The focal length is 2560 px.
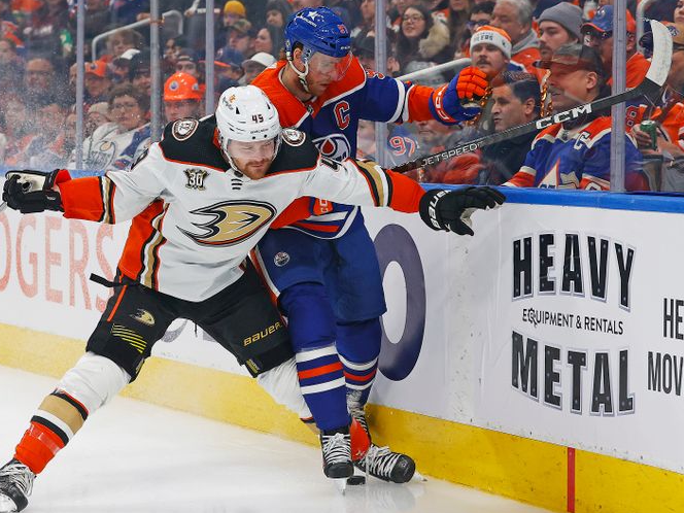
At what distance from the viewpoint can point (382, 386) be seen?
27.1ft

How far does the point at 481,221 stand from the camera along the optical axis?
7483 mm

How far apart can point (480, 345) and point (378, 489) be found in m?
0.52

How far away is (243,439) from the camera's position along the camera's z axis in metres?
8.90

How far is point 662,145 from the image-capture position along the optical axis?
7326 millimetres

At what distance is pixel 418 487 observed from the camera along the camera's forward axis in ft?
24.6

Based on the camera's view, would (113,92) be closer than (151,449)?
No

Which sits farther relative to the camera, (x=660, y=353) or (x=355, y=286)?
(x=355, y=286)

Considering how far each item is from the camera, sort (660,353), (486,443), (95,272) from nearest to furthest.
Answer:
(660,353) < (486,443) < (95,272)

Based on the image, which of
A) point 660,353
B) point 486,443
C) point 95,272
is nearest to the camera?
point 660,353

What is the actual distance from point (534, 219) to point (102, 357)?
49.8 inches

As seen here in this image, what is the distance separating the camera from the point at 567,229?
22.6 ft

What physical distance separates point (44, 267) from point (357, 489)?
4.24 meters

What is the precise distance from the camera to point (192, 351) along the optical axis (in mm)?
9910

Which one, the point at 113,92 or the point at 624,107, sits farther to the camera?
the point at 113,92

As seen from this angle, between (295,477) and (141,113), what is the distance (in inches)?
138

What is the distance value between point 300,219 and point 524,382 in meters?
0.94

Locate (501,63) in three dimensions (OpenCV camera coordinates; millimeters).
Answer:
(533, -647, 8559)

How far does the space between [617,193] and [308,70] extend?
3.46 feet

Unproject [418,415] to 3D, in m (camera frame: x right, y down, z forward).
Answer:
(0.24, 0.49, 7.94)

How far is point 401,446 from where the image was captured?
8.10 meters

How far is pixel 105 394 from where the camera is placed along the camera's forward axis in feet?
23.4

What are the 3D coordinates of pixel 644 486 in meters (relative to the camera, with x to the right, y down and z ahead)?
(0.76, 0.58, 6.40)
